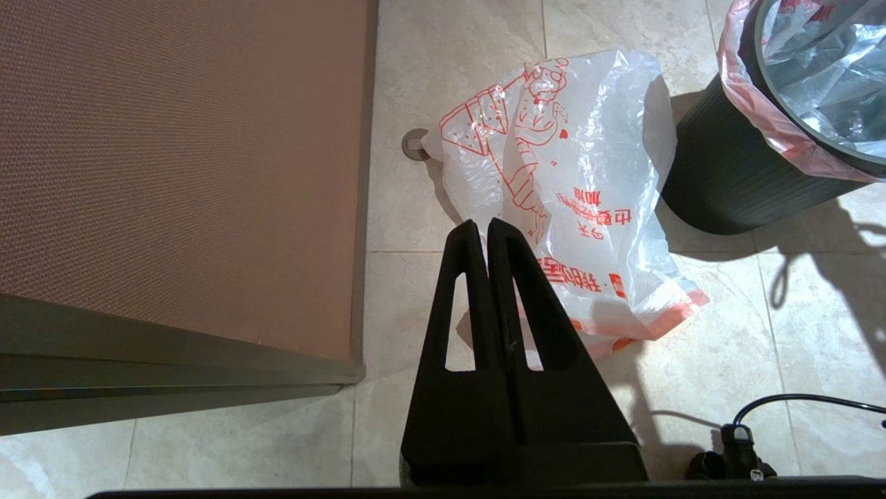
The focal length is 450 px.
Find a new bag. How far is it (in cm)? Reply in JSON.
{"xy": [574, 181], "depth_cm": 62.7}
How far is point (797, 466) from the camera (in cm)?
61.9
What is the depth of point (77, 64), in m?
0.182
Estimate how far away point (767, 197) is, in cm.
55.7
